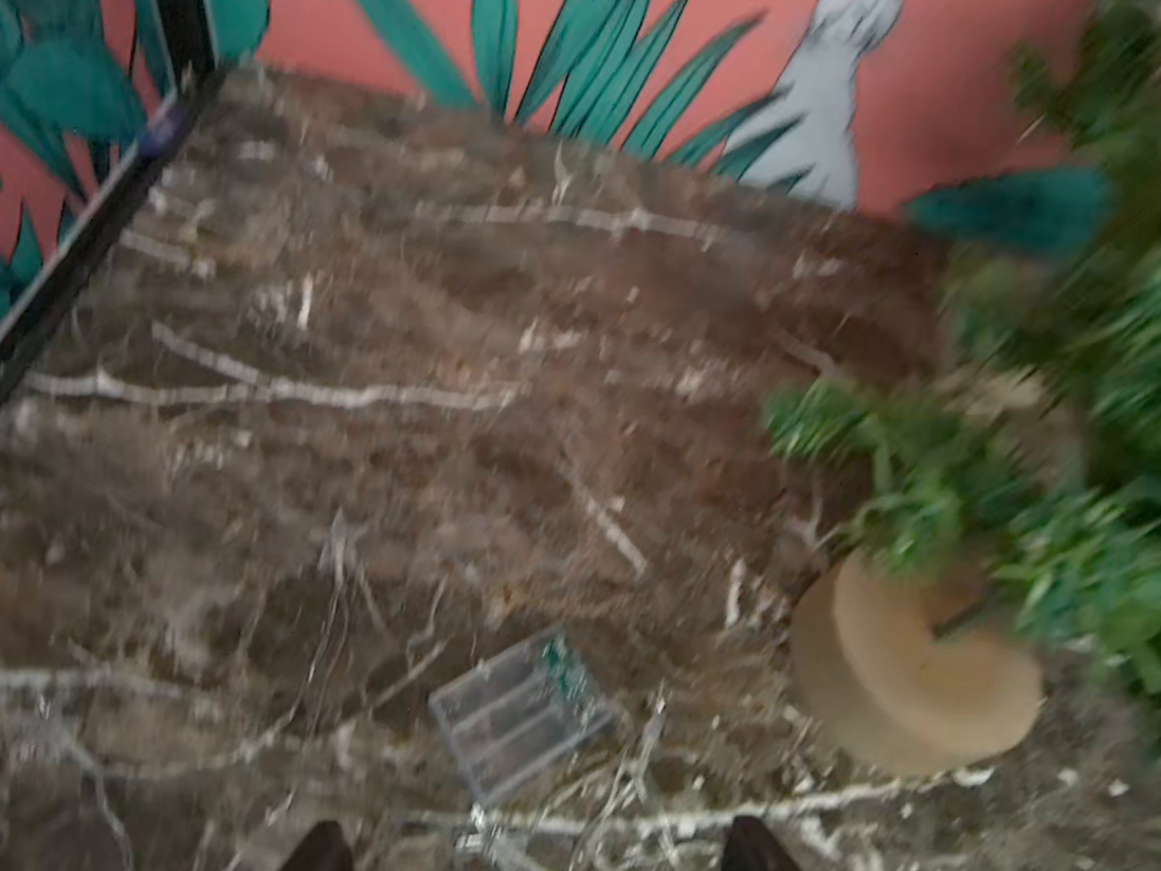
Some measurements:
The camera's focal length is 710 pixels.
need width of the box near (523, 715)
Answer in inches. Number only.
3.1
